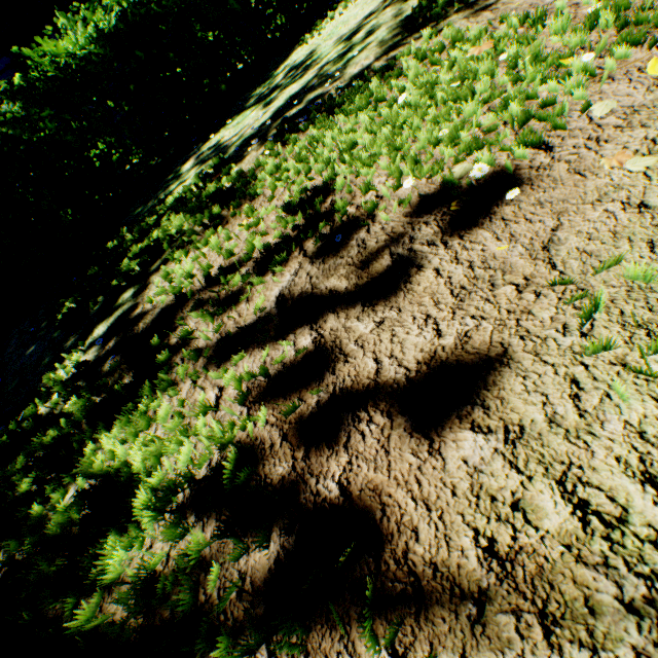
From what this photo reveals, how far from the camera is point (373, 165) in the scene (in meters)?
2.39

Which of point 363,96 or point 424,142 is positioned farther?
point 363,96

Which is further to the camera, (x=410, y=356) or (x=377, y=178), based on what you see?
(x=377, y=178)

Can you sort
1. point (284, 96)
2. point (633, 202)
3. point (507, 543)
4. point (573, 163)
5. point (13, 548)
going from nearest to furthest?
point (507, 543), point (633, 202), point (573, 163), point (13, 548), point (284, 96)

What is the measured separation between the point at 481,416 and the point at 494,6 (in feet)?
12.5

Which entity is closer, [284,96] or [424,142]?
[424,142]

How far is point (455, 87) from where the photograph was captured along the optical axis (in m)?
2.32

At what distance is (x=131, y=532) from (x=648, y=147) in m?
2.75

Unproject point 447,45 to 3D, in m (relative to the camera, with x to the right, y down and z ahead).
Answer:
(1.05, -2.51, 2.91)

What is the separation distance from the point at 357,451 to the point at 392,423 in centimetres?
18

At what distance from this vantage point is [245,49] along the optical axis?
781cm

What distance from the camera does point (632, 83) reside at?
59.9 inches

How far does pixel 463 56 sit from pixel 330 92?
66.3 inches

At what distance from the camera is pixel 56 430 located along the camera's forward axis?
2.35 meters

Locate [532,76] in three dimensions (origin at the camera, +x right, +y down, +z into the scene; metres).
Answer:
(1.17, -1.45, 1.90)

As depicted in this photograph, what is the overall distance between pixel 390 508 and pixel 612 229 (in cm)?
131

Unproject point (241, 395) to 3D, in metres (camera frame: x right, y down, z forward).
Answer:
(-0.47, 0.36, 1.77)

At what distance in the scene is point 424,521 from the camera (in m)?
1.07

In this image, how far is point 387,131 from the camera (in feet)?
7.83

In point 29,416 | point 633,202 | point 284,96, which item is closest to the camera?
point 633,202

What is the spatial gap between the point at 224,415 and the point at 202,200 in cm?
277

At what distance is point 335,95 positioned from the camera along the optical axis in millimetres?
3590

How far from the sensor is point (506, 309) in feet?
4.32
